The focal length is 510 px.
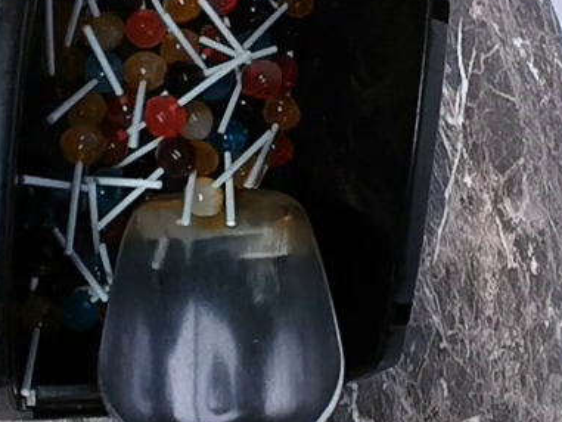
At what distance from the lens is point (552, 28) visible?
40.7cm

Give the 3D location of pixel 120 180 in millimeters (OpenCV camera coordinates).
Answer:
(-52, -10, 158)

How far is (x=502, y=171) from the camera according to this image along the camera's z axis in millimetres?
345

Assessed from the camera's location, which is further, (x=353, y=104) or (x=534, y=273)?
(x=534, y=273)

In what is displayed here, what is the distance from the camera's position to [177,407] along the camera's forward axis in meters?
0.106

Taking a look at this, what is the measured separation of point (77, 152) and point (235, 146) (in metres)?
0.056

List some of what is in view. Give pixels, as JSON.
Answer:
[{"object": "clear scoop", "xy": [219, 315]}]

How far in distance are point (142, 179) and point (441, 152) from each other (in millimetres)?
209

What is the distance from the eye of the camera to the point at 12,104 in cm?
8.9

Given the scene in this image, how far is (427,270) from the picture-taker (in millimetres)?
300

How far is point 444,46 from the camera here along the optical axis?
0.447 ft

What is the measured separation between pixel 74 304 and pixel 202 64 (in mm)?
94

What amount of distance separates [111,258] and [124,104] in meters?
0.053

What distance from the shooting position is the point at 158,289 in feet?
0.417

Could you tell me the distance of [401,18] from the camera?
5.55 inches

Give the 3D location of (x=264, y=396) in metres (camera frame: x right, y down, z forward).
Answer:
(-0.003, 0.042, 0.111)

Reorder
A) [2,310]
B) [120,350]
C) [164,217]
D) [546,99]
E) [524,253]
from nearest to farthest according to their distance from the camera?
[2,310]
[120,350]
[164,217]
[524,253]
[546,99]

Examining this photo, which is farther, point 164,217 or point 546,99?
point 546,99
